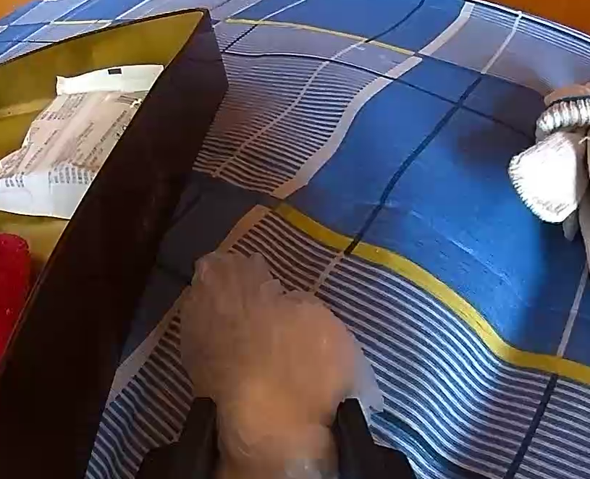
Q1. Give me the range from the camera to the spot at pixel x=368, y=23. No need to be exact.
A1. Maybe 0.30 m.

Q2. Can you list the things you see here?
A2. There is a dark open box with a white printed packet and something red in it, a crumpled translucent bag in a gripper, a whitish fabric item, and a blue patterned cloth.

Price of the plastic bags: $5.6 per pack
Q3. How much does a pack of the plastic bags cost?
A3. A pack of the plastic bags costs $5.6.

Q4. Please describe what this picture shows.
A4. A black gripper is at a crumpled, translucent plastic bag above a blue cloth with stripes and lines, with a dark open box on the left and a pale fabric item on the right.

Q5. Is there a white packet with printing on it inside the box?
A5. Yes, a white packet with printing on it is lying in the box.

